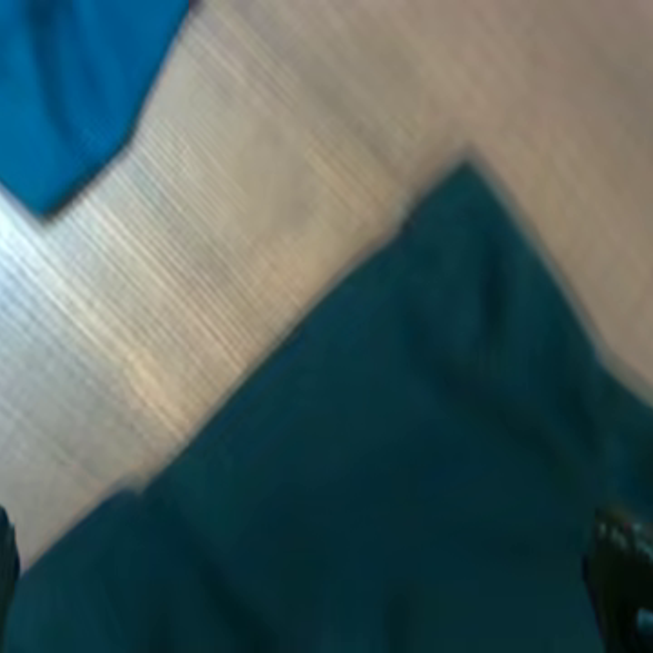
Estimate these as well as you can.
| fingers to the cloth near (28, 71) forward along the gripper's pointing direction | 12.7 cm |
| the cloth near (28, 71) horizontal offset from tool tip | left by 8.6 cm |
